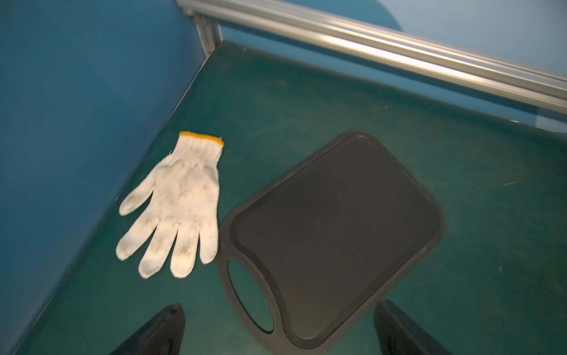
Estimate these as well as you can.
- Which edge of the white work glove, right or left as the camera sees it, should a person grab to hold it at the end farthest from the gripper?
- left
- As the wrist camera sees it, which direction, left or right, takes the gripper away from contact with the white work glove?
- right
